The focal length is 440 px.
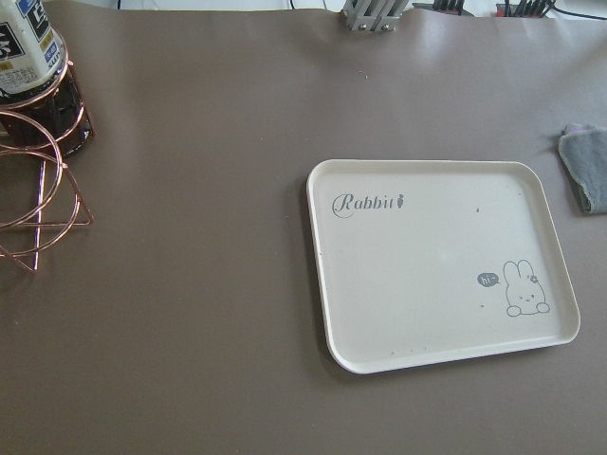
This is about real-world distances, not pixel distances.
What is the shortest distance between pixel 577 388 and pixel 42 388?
53.0 cm

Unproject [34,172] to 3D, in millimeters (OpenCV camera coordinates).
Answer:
(-242, -51, 396)

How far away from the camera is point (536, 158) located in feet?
1.884

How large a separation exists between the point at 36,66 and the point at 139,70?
169mm

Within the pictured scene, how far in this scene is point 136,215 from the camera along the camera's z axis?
410 mm

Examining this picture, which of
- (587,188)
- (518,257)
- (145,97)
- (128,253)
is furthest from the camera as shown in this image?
(587,188)

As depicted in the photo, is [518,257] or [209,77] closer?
[209,77]

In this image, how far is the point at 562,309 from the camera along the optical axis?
0.510 m

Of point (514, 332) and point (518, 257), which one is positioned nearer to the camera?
point (514, 332)

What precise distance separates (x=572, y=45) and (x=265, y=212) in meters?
0.566

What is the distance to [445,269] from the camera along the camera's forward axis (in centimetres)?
48.3

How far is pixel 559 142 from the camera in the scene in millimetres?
593

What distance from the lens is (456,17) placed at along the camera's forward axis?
2.012ft

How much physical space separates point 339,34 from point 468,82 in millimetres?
183

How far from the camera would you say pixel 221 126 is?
462 millimetres

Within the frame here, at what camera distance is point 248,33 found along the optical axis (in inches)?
19.98

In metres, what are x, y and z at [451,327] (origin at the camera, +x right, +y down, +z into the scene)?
(0.155, 0.102, 0.464)

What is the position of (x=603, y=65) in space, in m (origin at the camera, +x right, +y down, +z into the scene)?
(0.462, -0.253, 0.675)

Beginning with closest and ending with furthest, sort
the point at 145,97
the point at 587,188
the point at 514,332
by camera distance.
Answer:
the point at 145,97 → the point at 514,332 → the point at 587,188

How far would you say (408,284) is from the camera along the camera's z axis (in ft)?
1.526

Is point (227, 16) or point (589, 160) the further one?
point (589, 160)

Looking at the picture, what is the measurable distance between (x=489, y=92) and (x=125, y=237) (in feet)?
1.602

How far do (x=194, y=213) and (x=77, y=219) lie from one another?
0.337 feet
